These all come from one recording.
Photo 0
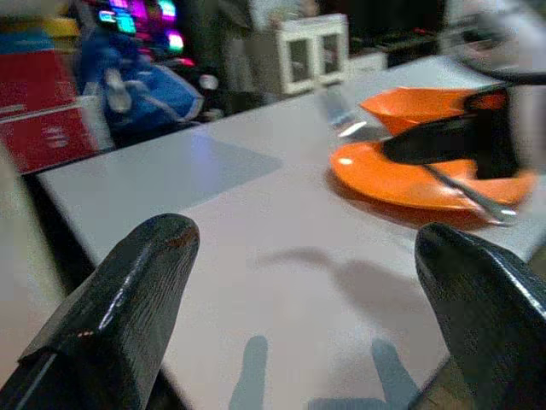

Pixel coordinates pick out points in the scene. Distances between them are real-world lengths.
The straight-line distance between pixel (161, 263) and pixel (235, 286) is 0.217 m.
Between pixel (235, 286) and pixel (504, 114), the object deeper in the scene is pixel (235, 286).
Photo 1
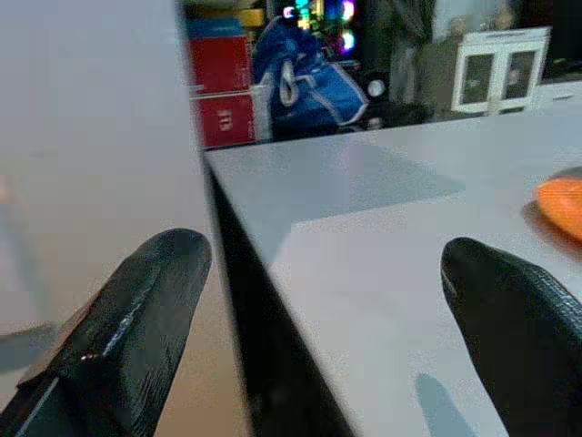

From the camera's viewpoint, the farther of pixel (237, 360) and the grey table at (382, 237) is the grey table at (382, 237).
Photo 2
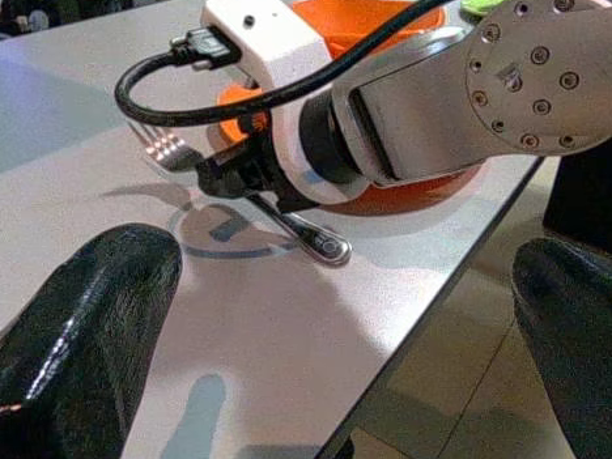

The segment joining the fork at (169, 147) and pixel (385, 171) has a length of 0.156 m.
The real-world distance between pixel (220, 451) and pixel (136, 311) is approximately 0.140 m.
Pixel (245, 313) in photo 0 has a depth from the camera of 0.256 m.
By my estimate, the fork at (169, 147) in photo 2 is 0.329 m from the camera.
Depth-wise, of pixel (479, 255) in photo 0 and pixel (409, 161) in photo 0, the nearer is pixel (479, 255) in photo 0.
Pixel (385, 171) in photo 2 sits 0.232 m from the camera.
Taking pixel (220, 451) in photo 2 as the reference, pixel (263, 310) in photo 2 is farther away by 0.060 m.
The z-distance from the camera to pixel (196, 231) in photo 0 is 0.098 m.
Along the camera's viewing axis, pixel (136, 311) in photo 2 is 0.081 m out.
